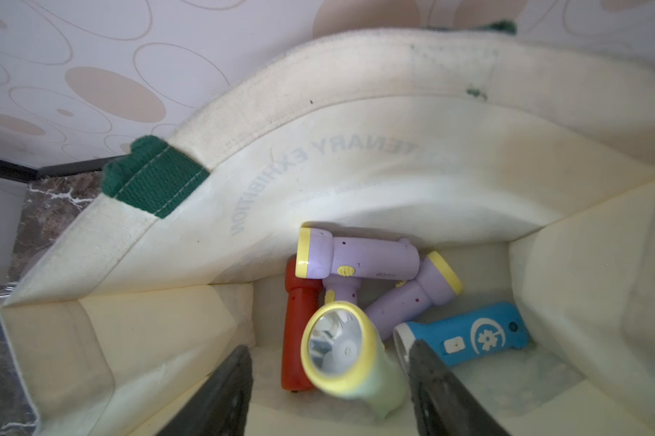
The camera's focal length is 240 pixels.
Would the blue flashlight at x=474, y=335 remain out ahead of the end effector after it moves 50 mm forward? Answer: yes
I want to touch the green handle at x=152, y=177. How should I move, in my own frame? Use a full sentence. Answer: The three-part move needed to put the fingertips on the green handle at x=152, y=177 is 92 mm left, 49 mm up and 57 mm forward.
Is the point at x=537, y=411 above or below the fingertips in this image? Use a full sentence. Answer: The point at x=537, y=411 appears below the fingertips in the image.
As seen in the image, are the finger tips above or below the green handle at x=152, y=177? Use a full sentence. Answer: In the image, the finger tips are below the green handle at x=152, y=177.
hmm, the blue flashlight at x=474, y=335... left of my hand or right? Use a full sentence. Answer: Relative to my fingers, the blue flashlight at x=474, y=335 is on my right.
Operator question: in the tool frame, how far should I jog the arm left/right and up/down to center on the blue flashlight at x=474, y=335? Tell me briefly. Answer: It's 129 mm right and 101 mm down.
